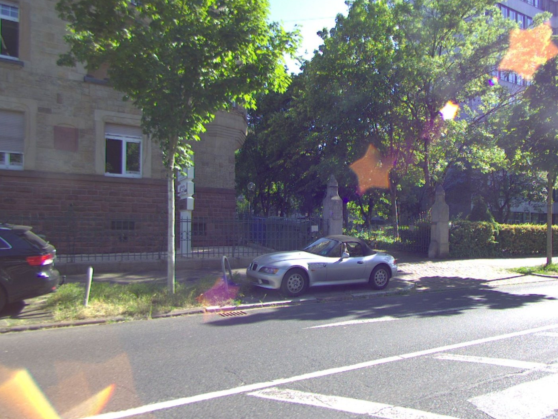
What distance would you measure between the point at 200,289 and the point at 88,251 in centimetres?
702

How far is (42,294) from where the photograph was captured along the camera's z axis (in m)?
7.93

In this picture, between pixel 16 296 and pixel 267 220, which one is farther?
pixel 267 220

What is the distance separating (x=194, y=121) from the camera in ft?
27.6

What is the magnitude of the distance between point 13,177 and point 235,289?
998cm

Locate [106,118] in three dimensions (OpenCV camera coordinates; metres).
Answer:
(-6.43, -3.25, 15.55)

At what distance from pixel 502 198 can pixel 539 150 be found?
31.0 meters

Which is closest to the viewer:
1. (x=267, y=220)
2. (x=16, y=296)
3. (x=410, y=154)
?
(x=16, y=296)

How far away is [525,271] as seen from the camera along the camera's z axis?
42.9 feet

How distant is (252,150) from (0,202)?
29568 millimetres

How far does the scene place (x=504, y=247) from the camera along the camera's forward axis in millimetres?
19587

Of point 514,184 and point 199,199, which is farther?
point 514,184

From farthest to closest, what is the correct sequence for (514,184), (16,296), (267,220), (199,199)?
1. (514,184)
2. (199,199)
3. (267,220)
4. (16,296)

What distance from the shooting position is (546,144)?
45.0 feet

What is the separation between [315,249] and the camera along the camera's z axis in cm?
930

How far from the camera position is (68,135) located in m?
14.9

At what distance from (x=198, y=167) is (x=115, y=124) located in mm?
4166

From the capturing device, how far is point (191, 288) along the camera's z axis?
822 cm

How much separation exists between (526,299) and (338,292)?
4120 mm

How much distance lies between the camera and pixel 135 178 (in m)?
15.7

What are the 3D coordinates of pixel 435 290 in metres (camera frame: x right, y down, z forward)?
(3.97, 1.96, 9.59)

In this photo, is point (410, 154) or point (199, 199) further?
point (410, 154)

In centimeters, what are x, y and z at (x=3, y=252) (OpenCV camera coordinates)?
(-447, 68, 685)
